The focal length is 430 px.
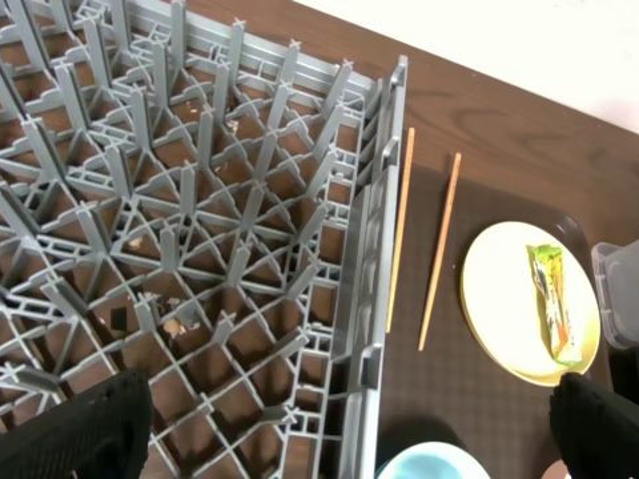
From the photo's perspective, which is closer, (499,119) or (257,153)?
(257,153)

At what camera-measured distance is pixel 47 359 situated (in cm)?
33.0

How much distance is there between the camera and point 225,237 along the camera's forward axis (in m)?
0.40

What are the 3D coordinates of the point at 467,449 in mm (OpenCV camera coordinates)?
(139, 196, 393)

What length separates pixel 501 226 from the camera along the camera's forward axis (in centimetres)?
48.6

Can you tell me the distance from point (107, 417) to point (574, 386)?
9.1 centimetres

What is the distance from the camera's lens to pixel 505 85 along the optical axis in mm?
621

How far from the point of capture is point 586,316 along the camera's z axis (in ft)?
1.57

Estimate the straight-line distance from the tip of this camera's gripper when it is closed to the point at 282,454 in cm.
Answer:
28.7

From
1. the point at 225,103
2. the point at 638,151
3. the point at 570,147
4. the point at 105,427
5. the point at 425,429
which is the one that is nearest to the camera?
the point at 105,427

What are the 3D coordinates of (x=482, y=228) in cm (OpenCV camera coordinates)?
(19.4, -1.3, 49.9)

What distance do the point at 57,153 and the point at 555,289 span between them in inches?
20.09

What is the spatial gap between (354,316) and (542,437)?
24.7 cm

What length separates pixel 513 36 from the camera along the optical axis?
1.835 feet

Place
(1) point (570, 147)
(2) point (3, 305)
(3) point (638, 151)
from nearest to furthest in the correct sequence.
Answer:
(2) point (3, 305) < (1) point (570, 147) < (3) point (638, 151)

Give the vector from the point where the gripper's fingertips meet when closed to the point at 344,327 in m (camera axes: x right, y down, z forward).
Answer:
(0.015, 0.042, 0.276)

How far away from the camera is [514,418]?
0.42 m

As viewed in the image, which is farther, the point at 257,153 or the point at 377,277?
the point at 257,153

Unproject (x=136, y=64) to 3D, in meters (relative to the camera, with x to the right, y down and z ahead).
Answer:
(-0.179, -0.172, 0.437)

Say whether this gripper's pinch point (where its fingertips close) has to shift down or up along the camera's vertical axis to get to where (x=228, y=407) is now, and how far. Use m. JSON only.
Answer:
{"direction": "down", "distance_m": 0.101}

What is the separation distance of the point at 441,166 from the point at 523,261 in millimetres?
150

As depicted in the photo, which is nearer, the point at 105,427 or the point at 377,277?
the point at 105,427

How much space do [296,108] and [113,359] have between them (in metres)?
0.30

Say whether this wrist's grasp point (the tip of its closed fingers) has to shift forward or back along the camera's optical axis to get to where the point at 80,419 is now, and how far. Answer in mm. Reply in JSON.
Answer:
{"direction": "back", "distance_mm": 20}

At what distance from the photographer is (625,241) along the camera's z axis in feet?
1.87

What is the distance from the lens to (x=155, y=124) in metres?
0.41

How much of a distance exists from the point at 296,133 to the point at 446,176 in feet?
0.62
